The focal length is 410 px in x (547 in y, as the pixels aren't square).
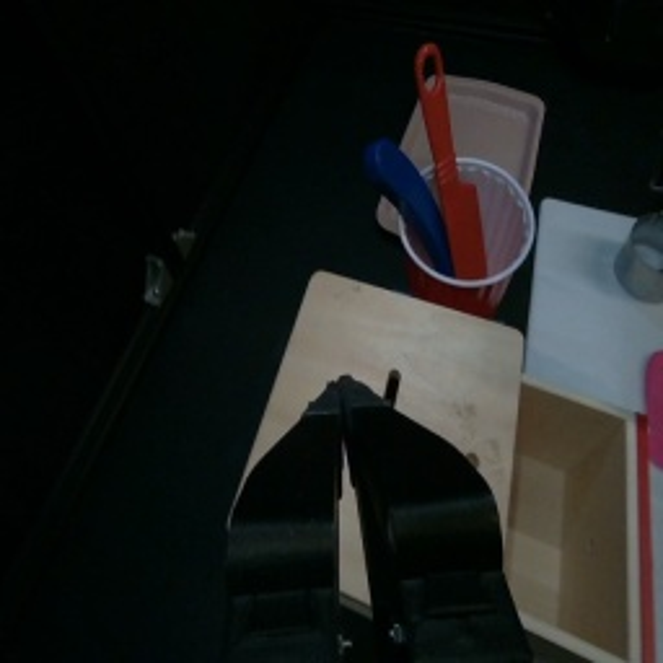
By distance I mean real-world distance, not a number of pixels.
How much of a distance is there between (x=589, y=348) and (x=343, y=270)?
0.276 metres

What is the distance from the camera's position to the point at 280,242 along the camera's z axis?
0.530 m

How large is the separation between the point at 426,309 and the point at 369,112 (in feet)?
1.257

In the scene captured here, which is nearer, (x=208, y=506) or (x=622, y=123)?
(x=208, y=506)

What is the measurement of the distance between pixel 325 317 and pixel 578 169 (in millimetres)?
408

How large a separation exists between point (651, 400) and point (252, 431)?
39.9 centimetres

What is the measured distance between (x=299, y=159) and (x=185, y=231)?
7.09 inches

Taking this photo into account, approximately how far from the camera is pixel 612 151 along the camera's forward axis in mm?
523

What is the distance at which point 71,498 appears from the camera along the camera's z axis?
428mm

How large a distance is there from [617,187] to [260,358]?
468mm

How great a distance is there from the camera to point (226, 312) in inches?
19.53

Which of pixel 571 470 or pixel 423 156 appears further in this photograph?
pixel 423 156

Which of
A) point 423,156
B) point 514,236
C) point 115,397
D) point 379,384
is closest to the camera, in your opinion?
point 379,384

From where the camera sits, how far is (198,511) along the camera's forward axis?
405 millimetres

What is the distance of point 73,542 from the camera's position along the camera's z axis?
0.406m

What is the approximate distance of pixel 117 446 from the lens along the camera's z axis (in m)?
0.443

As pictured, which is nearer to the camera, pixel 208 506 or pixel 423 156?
pixel 208 506

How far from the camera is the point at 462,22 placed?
0.652 meters

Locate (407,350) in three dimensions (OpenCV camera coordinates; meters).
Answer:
(0.057, 0.011, 0.302)

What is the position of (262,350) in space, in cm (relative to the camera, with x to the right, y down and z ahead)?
(-7.9, 1.6, 46.7)

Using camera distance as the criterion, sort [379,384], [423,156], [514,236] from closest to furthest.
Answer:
[379,384]
[514,236]
[423,156]

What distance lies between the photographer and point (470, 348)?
0.299 metres

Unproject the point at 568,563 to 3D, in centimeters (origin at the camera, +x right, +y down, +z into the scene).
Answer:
(19.9, 14.6, 33.6)
